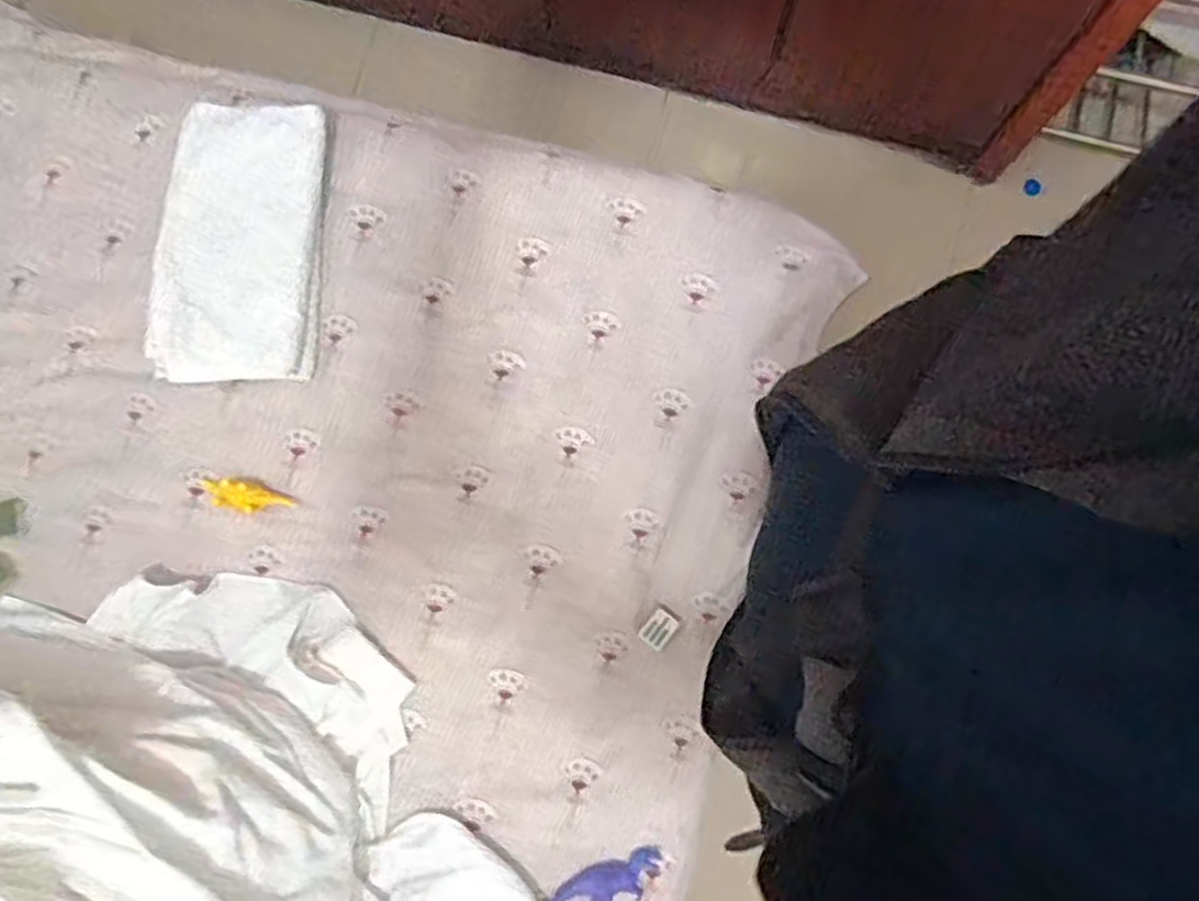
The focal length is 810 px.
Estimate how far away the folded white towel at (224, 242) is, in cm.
102.3
